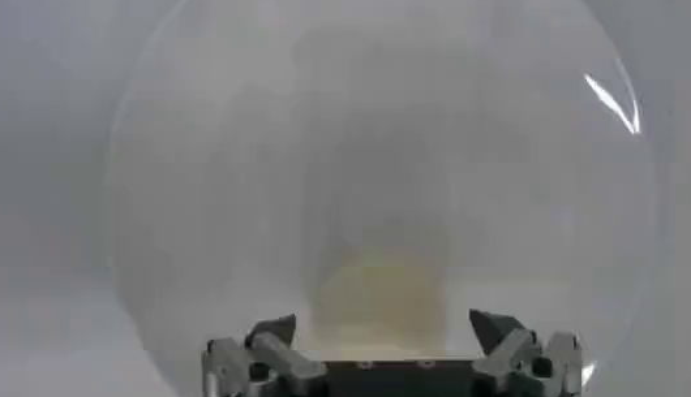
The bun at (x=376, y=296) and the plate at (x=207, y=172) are 0.115 m apart.
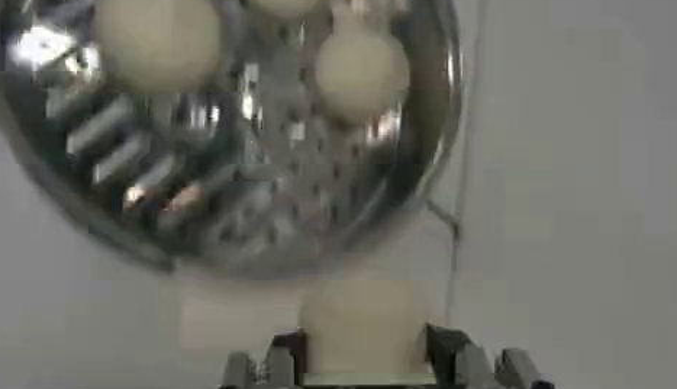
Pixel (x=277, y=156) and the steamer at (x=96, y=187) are 0.122 m apart.
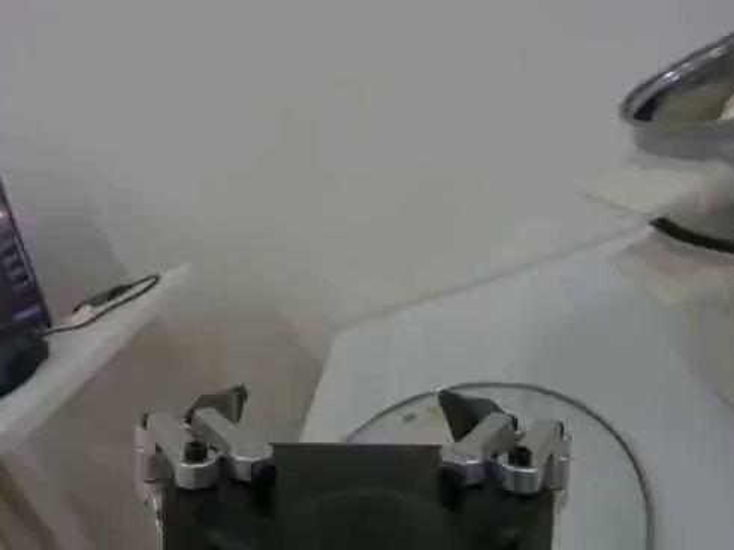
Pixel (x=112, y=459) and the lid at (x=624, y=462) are 0.996 m apart.
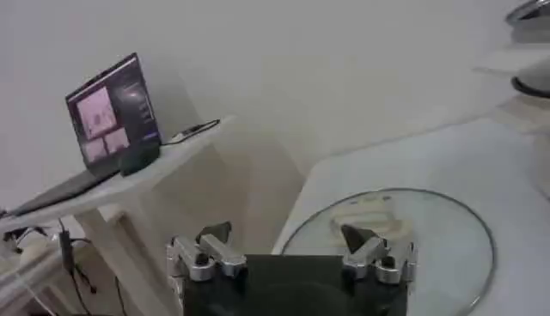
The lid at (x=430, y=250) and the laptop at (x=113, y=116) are 0.833 m apart.
